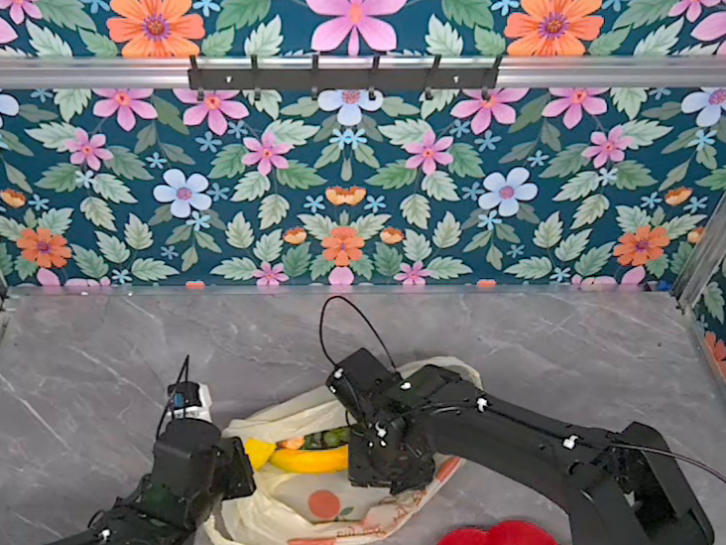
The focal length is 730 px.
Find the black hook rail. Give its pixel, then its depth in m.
(438, 75), 0.933 m
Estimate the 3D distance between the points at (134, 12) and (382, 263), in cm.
54.7
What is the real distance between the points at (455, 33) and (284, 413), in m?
0.54
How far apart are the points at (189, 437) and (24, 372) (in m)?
0.51
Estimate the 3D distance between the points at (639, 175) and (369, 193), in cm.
40.5
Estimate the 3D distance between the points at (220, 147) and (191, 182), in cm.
7.8
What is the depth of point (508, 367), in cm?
112.9
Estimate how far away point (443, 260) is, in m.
1.23
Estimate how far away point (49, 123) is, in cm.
102.5
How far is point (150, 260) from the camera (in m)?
1.22
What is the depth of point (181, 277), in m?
1.24
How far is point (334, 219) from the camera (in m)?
1.17
